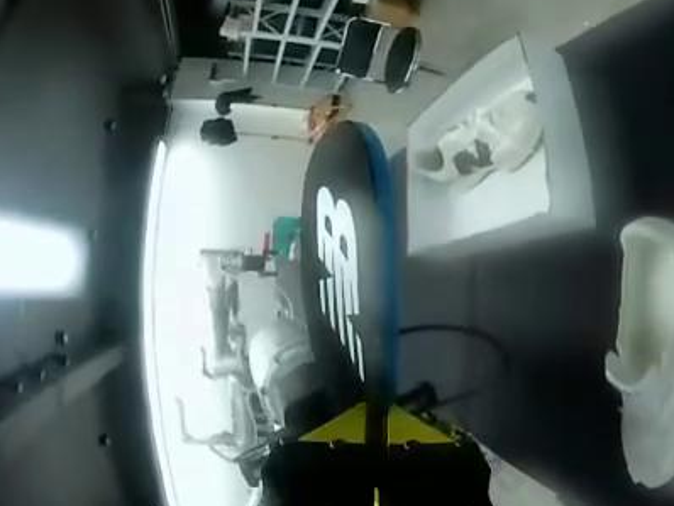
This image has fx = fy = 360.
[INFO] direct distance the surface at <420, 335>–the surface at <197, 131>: 4.7 m.
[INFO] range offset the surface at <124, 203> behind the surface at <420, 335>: 3.4 m.
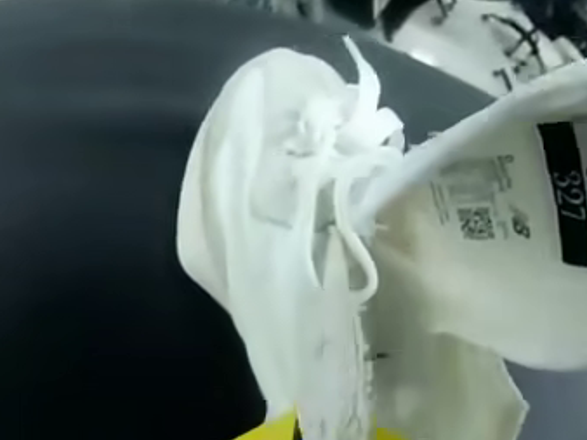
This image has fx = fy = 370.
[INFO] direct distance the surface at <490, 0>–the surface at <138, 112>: 3.4 m.
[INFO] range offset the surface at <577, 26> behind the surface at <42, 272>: 1.4 m.
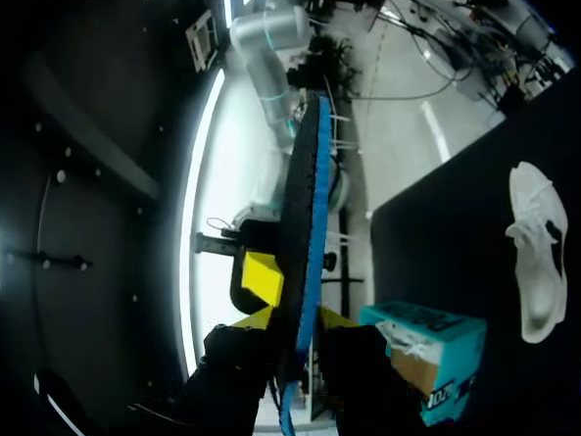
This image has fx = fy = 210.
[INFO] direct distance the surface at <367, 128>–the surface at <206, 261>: 3.0 m.
